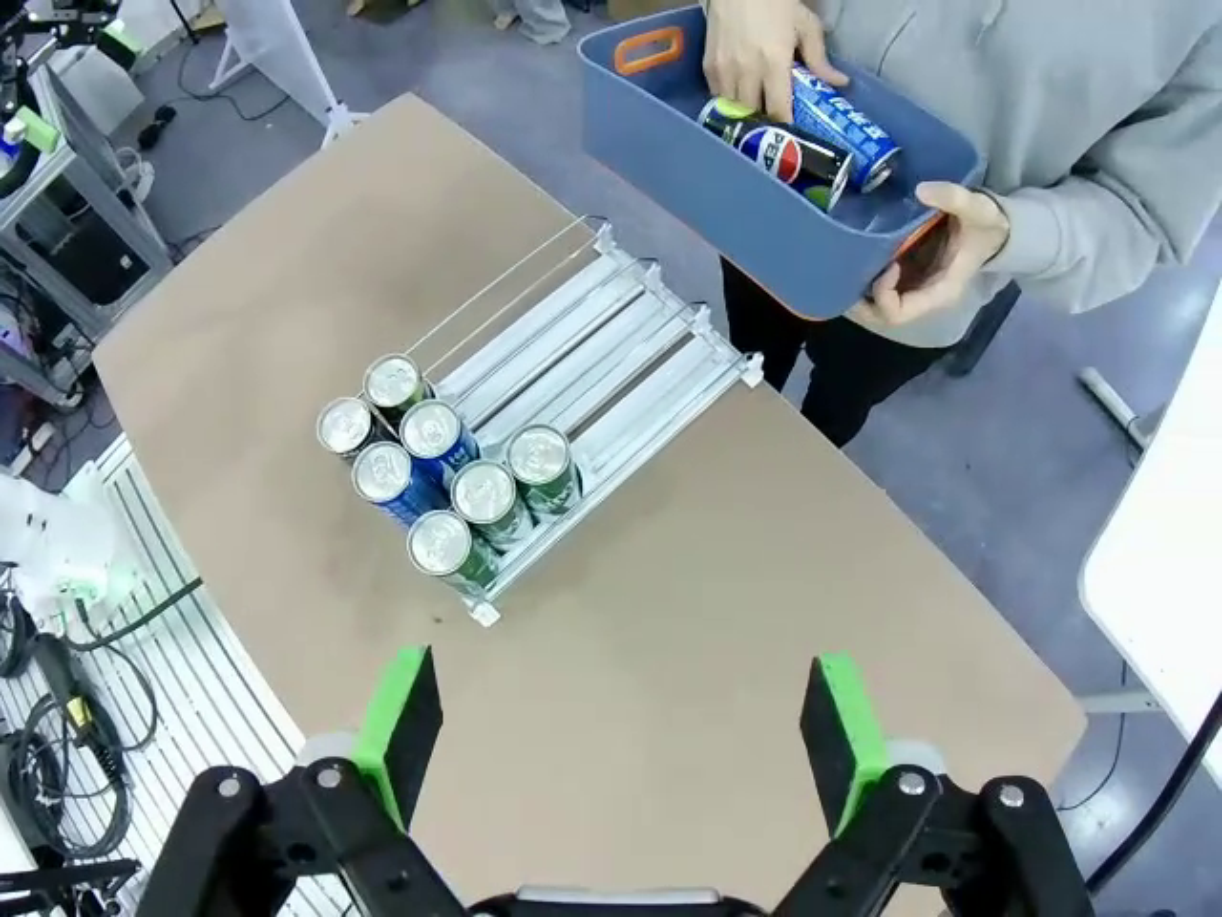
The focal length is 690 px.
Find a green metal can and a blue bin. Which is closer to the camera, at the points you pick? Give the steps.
Green metal can: at (447, 553), depth: about 51.9 cm
Blue bin: at (816, 258), depth: about 41.9 cm
Depths: 41.9 < 51.9
Answer: blue bin
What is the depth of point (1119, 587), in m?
0.63
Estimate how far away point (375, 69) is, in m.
2.04
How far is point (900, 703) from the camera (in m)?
0.60
